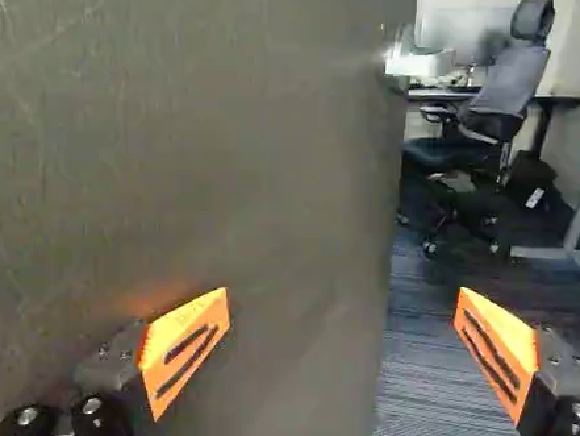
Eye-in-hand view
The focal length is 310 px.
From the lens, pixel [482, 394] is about 0.942 metres away.
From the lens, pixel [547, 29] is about 1.357 metres away.
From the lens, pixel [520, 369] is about 0.108 metres away.
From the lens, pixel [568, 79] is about 1.989 metres away.
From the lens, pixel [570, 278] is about 1.363 metres away.
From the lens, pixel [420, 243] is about 1.781 metres away.
